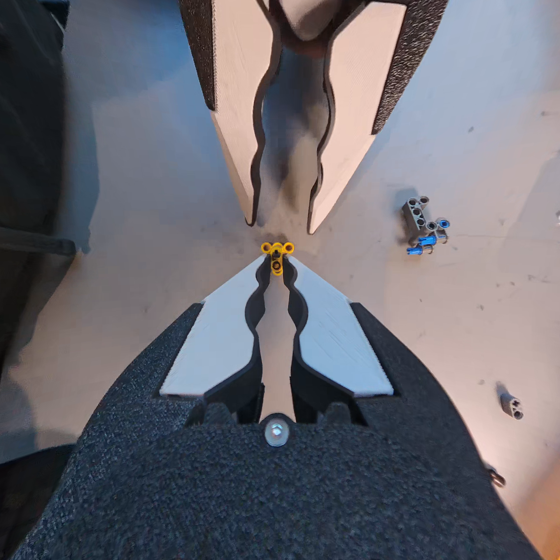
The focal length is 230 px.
Point (321,32) and the grey table located at (151,212): which of them is farther from the lens?
Of point (321,32) and the grey table located at (151,212), the camera is farther from the grey table located at (151,212).
Could you estimate how far point (281,108) is from the camera, in cm? No need to be exact.
The distance between the camera and point (281,108) comes out to 18cm.
depth check: point (377,23) vs point (16,6), which is farther
Comparing point (16,6) and point (377,23), the more distant object is point (16,6).
Is it point (2,286) or point (132,430) that's closer to the camera?
Comparing point (2,286) and point (132,430), the smaller distance from the camera belongs to point (132,430).
Estimate the distance between the camera and point (539,440). (in cm) No need to be exact.
Seen from the camera, point (539,440) lies at a depth of 17cm.
